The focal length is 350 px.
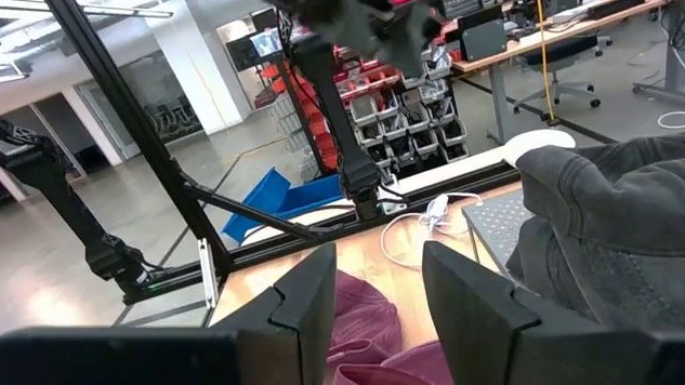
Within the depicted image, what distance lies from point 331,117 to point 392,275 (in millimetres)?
320

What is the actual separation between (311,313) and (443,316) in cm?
4.0

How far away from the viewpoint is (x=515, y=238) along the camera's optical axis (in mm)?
400

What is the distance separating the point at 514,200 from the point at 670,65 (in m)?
2.949

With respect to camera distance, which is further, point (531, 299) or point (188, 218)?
point (188, 218)

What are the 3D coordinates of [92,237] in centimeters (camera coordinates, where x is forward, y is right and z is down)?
(75.9, -54.9, 9.9)

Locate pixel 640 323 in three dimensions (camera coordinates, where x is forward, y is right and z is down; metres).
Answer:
(0.225, 0.196, 0.087)

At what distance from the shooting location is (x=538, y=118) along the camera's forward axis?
115.96 inches

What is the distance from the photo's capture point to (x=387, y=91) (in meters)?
2.319

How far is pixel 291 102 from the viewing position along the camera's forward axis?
110.02 inches

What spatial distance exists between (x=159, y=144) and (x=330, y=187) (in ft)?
6.841

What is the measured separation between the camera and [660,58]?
3.097 meters

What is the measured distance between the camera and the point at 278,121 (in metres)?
2.890

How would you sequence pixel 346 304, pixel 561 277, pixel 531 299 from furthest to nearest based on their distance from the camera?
1. pixel 346 304
2. pixel 561 277
3. pixel 531 299

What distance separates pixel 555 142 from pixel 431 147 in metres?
1.947

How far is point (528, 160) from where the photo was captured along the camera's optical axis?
28.4cm

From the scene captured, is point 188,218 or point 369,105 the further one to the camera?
point 369,105

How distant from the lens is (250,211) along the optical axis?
0.766 meters

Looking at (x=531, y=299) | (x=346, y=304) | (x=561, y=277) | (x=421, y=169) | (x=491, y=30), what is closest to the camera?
(x=531, y=299)

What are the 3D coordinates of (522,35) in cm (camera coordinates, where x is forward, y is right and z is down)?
(229.0, 119.2, -104.4)

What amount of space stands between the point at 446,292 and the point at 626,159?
280 mm

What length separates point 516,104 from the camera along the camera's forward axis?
10.593ft

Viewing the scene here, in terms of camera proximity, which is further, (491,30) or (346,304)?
(491,30)
